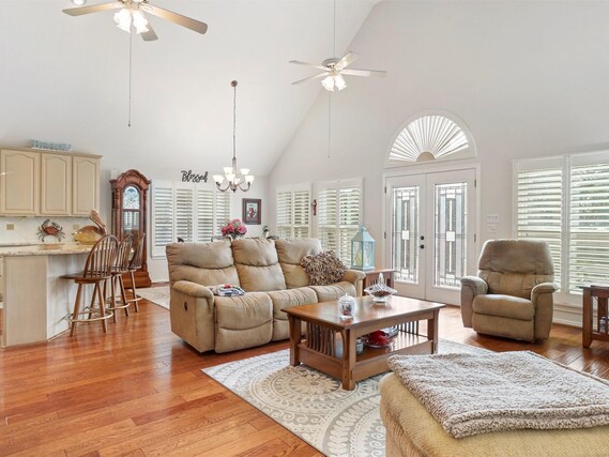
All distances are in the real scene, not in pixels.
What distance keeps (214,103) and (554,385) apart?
6908 millimetres

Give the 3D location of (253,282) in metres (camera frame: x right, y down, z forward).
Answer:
(-0.57, 0.59, 4.43)

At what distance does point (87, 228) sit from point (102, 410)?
316 cm

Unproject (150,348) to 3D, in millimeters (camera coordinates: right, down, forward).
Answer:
(-1506, 1172, 3917)

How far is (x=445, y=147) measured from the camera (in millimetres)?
5838

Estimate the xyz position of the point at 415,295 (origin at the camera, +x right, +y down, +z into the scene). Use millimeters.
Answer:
(1760, 1066, 6284)

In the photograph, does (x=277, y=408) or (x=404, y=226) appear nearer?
(x=277, y=408)

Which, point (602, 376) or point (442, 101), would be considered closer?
point (602, 376)

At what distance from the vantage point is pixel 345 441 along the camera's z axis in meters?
2.25

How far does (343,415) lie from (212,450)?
82 cm

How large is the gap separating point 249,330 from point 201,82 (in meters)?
4.68

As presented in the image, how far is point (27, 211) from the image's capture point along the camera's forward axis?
631 cm

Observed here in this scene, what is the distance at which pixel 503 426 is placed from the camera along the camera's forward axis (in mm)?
1240

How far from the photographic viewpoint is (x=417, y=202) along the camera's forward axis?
6.22 meters

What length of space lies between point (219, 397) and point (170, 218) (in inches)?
233

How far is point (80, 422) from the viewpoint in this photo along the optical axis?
2492 mm

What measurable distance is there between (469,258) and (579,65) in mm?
2660

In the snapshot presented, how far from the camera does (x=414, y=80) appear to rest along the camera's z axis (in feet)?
20.3

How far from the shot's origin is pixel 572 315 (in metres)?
4.72

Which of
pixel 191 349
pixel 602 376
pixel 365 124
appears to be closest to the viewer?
pixel 602 376

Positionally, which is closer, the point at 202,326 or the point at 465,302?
the point at 202,326

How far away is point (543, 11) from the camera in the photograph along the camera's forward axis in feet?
15.7

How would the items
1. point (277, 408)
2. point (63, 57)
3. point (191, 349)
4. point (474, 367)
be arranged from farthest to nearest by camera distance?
point (63, 57), point (191, 349), point (277, 408), point (474, 367)
